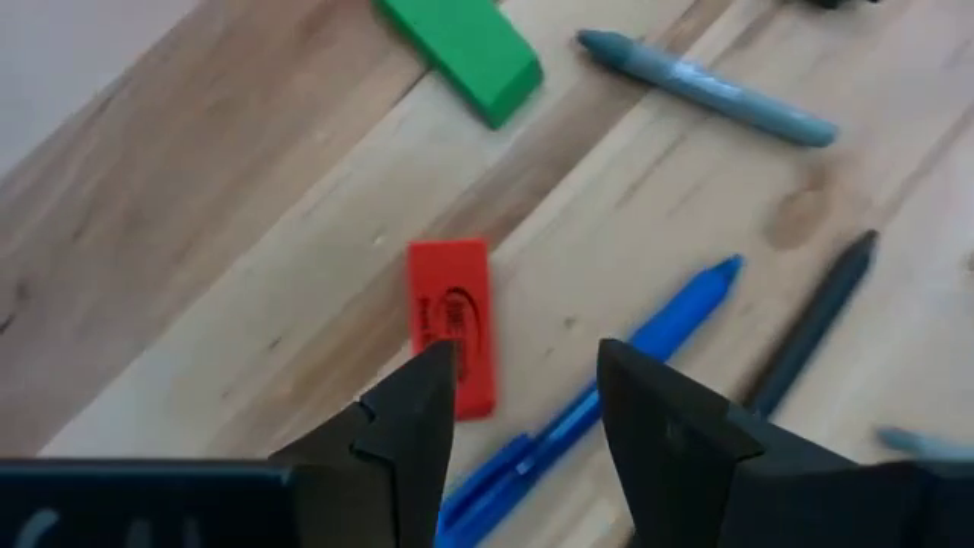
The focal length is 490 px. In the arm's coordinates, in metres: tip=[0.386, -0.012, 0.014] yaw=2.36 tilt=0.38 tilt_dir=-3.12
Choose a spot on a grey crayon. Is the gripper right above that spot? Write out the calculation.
Grey crayon: pixel (647, 63)
Where the gripper would land: (499, 339)
Gap right in the image ≈ 0.040 m
Gap up in the image ≈ 0.076 m
Image right, in the arm's axes = (cos(yaw), sin(yaw)) = (cos(2.36), sin(2.36)) = (-0.710, 0.704)
Image up, in the arm's axes = (-sin(yaw), cos(yaw)) = (-0.704, -0.710)
Move = gap right × image right + gap up × image up = 0.040 × (-0.710, 0.704) + 0.076 × (-0.704, -0.710) = (-0.082, -0.026) m
Goal = tip + move = (0.386, -0.012) + (-0.082, -0.026) = (0.304, -0.038) m
Distance to move = √((-0.082)² + (-0.026)²) = 0.086 m
Lined up (within 0.02 m)? 0.086 ≥ 0.02, so no
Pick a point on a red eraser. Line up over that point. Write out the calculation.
Red eraser: pixel (451, 317)
Where the gripper would land: (499, 339)
Gap right in the image ≈ -0.015 m
Gap up in the image ≈ 0.008 m
Image right, in the arm's axes = (cos(yaw), sin(yaw)) = (cos(2.36), sin(2.36)) = (-0.710, 0.704)
Image up, in the arm's axes = (-sin(yaw), cos(yaw)) = (-0.704, -0.710)
Move = gap right × image right + gap up × image up = -0.015 × (-0.710, 0.704) + 0.008 × (-0.704, -0.710) = (0.005, -0.016) m
Goal = tip + move = (0.386, -0.012) + (0.005, -0.016) = (0.391, -0.028) m
Distance to move = √(0.005² + (-0.016)²) = 0.017 m
Lined up before the move (within 0.02 m)? 0.017 < 0.02, so yes
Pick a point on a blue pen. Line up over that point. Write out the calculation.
Blue pen: pixel (492, 492)
Where the gripper would land: (499, 339)
Gap right in the image ≈ -0.004 m
Gap up in the image ≈ -0.042 m
Image right, in the arm's axes = (cos(yaw), sin(yaw)) = (cos(2.36), sin(2.36)) = (-0.710, 0.704)
Image up, in the arm's axes = (-sin(yaw), cos(yaw)) = (-0.704, -0.710)
Move = gap right × image right + gap up × image up = -0.004 × (-0.710, 0.704) + (-0.042) × (-0.704, -0.710) = (0.032, 0.027) m
Goal = tip + move = (0.386, -0.012) + (0.032, 0.027) = (0.418, 0.015) m
Distance to move = √(0.032² + 0.027²) = 0.042 m
Lined up before the move (within 0.02 m)? 0.042 ≥ 0.02, so no
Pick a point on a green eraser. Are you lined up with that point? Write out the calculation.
Green eraser: pixel (461, 32)
Where the gripper would land: (499, 339)
Gap right in the image ≈ -0.012 m
Gap up in the image ≈ 0.078 m
Image right, in the arm's axes = (cos(yaw), sin(yaw)) = (cos(2.36), sin(2.36)) = (-0.710, 0.704)
Image up, in the arm's axes = (-sin(yaw), cos(yaw)) = (-0.704, -0.710)
Move = gap right × image right + gap up × image up = -0.012 × (-0.710, 0.704) + 0.078 × (-0.704, -0.710) = (-0.046, -0.064) m
Goal = tip + move = (0.386, -0.012) + (-0.046, -0.064) = (0.340, -0.076) m
Distance to move = √((-0.046)² + (-0.064)²) = 0.079 m
Lined up (within 0.02 m)? 0.079 ≥ 0.02, so no
